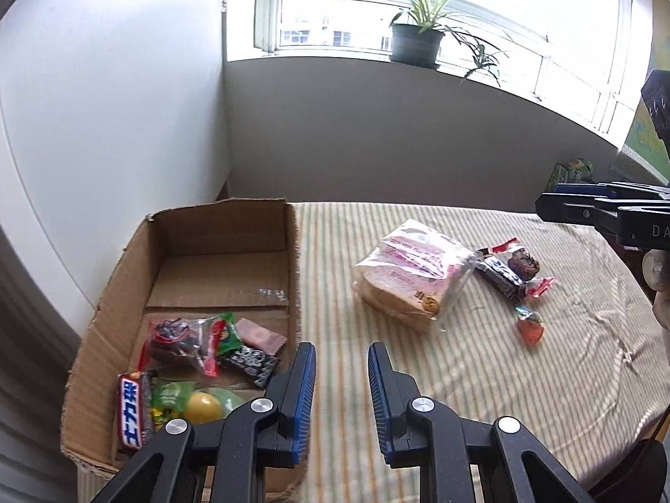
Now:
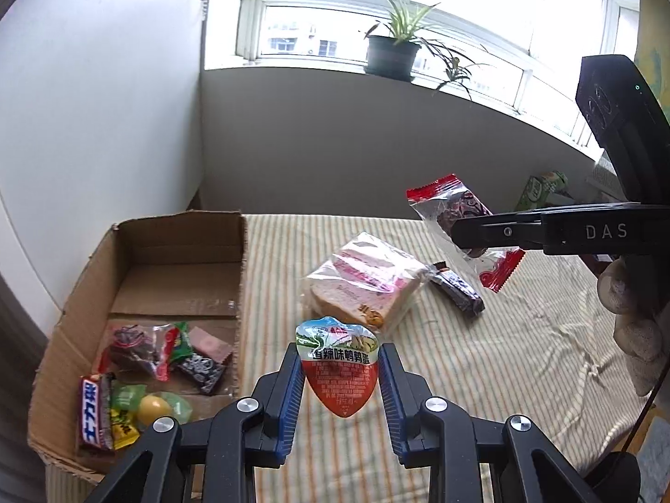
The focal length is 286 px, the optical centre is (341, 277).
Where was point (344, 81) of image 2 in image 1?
[370, 70]
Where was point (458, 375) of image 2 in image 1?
[507, 360]
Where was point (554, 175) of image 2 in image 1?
[579, 162]
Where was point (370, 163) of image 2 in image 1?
[399, 151]
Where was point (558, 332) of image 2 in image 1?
[594, 319]
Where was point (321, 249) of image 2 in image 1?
[365, 237]
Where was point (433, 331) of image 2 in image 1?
[481, 317]
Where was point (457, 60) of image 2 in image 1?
[483, 47]
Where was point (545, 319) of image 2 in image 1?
[581, 306]
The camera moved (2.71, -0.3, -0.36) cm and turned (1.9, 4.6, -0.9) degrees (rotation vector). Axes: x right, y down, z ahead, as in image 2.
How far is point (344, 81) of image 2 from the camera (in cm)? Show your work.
In image 1: (370, 70)
Lens distortion: too large to triangulate
Estimated depth ≈ 59.5 cm
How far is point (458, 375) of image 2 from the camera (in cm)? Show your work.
In image 1: (507, 360)
Lens distortion: too large to triangulate
Estimated depth ≈ 24.3 cm
